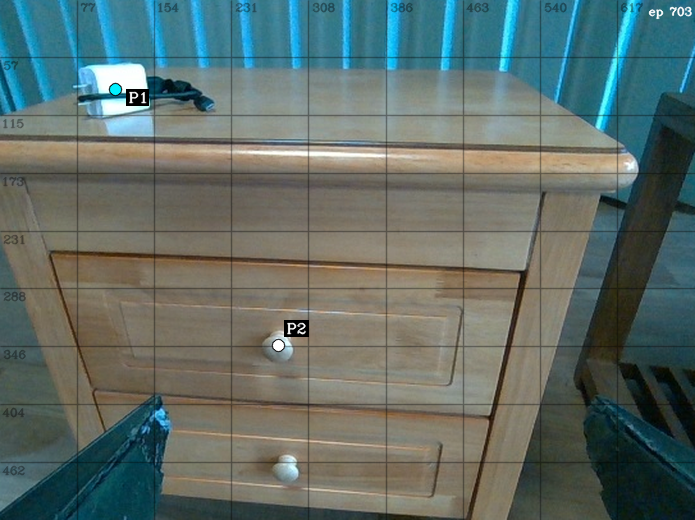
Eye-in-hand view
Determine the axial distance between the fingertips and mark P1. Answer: Approx. 342 mm.
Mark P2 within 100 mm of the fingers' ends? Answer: Nope.
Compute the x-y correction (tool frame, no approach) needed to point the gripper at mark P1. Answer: 171 mm to the left, 11 mm up.
